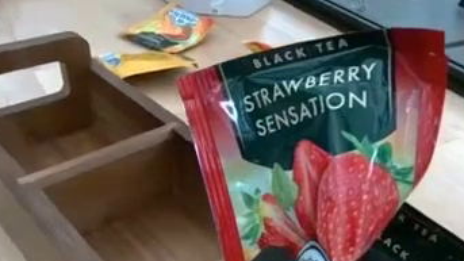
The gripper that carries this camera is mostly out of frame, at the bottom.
Query: The gripper tips — how far from the red strawberry tea sachet seen at x=321, y=192? Answer in centimeters. Just the number.
Result: 2.0
